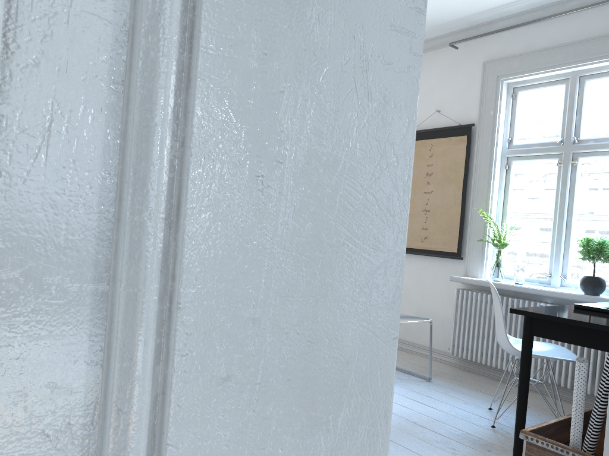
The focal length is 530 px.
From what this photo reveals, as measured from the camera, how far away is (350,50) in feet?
0.76

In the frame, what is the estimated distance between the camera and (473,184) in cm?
436

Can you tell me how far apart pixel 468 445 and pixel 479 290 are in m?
1.81

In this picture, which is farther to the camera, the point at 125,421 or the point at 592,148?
the point at 592,148

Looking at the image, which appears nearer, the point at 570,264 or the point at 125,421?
the point at 125,421

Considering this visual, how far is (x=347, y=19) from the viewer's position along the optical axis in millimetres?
230

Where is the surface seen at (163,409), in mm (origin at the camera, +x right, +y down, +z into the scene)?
(-51, 62, 190)

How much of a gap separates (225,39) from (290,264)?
9cm

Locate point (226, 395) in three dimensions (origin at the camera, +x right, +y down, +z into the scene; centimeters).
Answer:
(-3, 6, 20)

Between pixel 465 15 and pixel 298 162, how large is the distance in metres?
4.48

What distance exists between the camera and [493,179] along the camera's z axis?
4237 millimetres

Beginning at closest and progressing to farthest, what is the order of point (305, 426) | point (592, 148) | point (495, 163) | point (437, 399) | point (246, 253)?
point (246, 253), point (305, 426), point (437, 399), point (592, 148), point (495, 163)

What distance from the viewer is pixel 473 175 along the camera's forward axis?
14.3 feet

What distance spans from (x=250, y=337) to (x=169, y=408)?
0.13ft

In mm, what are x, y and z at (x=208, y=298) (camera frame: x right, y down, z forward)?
(-36, 23, 196)

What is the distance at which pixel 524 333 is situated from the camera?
7.65 ft

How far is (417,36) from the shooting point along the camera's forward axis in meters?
0.26

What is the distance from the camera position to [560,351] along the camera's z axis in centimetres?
313

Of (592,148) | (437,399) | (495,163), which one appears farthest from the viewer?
(495,163)

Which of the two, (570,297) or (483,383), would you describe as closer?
(570,297)

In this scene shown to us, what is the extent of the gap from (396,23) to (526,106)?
4.39 metres

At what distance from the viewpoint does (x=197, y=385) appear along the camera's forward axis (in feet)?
0.64

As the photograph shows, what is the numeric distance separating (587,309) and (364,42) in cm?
265
